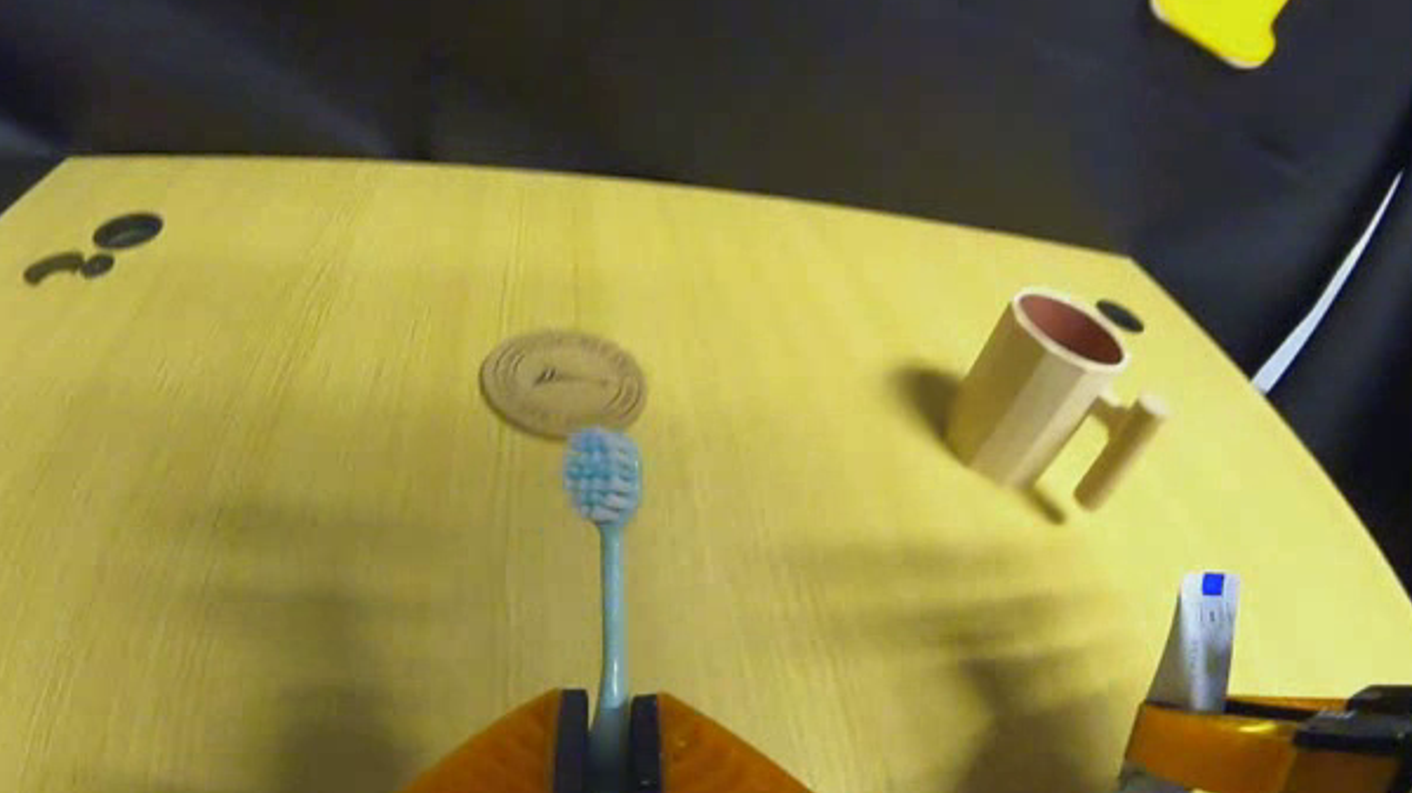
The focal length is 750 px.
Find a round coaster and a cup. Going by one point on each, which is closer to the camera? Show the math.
Round coaster: at (561, 377), depth ≈ 42.4 cm
Cup: at (1053, 354), depth ≈ 34.8 cm
Compare the depths: 34.8 < 42.4
Closer: cup
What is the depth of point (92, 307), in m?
0.39
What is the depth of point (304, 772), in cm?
21.8
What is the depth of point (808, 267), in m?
0.57
